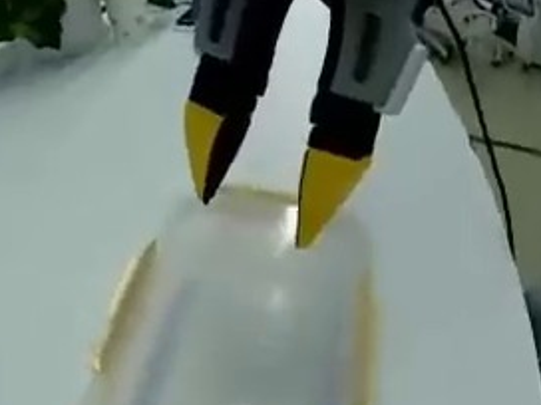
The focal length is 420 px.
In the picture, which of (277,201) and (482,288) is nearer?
(482,288)

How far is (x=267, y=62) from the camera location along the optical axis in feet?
0.603

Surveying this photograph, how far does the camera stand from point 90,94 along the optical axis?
19.34 inches

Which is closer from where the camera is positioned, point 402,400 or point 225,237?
point 402,400

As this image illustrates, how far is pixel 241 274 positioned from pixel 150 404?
10.7 centimetres

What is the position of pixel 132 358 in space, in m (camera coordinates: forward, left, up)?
(0.230, 0.082, -0.092)

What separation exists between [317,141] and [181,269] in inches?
6.30

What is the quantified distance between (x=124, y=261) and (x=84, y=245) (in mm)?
39

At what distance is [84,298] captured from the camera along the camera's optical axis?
0.261 m

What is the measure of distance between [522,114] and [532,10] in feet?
3.161

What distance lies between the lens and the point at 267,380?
22.5cm

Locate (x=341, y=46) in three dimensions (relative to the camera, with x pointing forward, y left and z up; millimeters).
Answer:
(150, -27, 59)

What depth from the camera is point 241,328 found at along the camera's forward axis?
251mm

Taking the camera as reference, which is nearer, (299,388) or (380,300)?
(299,388)

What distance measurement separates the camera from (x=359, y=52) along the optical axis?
0.486ft

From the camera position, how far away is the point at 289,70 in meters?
0.538

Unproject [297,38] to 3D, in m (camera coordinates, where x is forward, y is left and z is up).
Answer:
(0.633, -0.046, 0.260)

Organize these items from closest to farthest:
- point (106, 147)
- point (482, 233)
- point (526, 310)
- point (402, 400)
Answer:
point (402, 400) < point (526, 310) < point (482, 233) < point (106, 147)

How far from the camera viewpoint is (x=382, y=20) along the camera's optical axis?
0.459 feet

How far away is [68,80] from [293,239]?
421 mm

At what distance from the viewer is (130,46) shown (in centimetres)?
61.5

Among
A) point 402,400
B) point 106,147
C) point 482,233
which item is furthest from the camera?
point 106,147
